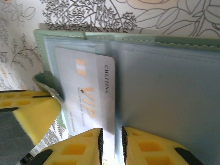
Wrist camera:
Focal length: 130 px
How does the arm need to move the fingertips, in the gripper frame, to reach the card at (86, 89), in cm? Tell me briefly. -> You'd move 2.0 cm to the left, 2.2 cm up and 2.3 cm forward.
